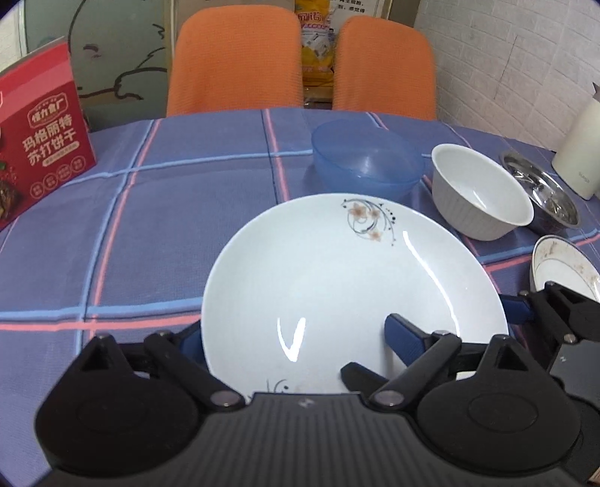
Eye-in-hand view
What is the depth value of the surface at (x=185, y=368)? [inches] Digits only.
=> 2.8
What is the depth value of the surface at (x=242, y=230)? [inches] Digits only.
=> 6.1
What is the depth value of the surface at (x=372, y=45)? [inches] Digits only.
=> 26.1
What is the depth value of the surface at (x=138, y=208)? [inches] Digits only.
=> 8.1
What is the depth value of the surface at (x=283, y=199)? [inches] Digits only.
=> 9.2
